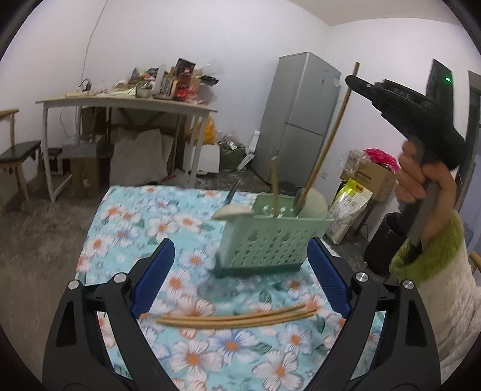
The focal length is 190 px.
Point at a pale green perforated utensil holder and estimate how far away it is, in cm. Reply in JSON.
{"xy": [259, 243], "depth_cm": 28.4}
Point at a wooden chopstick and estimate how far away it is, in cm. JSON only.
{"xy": [274, 319], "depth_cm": 23.2}
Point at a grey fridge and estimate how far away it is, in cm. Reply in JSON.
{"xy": [304, 90], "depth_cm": 168.3}
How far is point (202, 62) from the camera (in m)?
1.763
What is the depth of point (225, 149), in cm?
204.6
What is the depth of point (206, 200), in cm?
48.1
